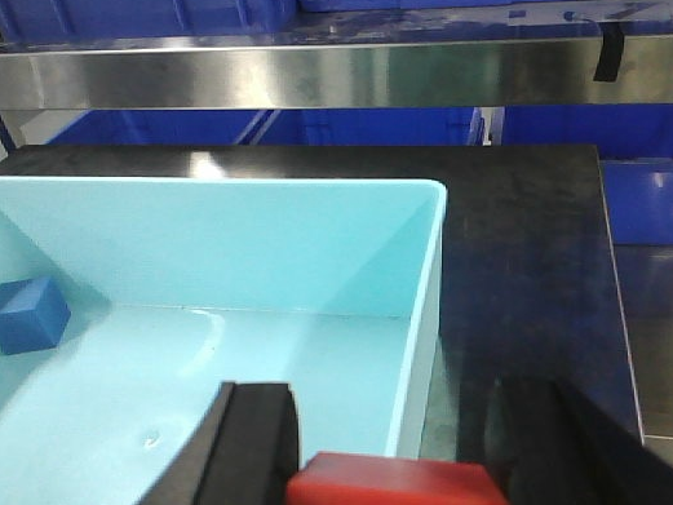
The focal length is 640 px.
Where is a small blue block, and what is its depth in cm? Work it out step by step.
Location: (25, 317)
Edge pixels: (20, 280), (32, 350)
Size in pixels = sqrt((32 - 20)^2 + (350 - 280)^2) = 71 px
Actual size: about 4.8 cm
Depth = focal length * actual size / size in pixels = 640 * 4.8 / 71 = 43.3 cm
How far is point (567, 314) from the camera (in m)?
0.417
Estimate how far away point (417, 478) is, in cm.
9.9
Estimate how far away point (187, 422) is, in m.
0.372
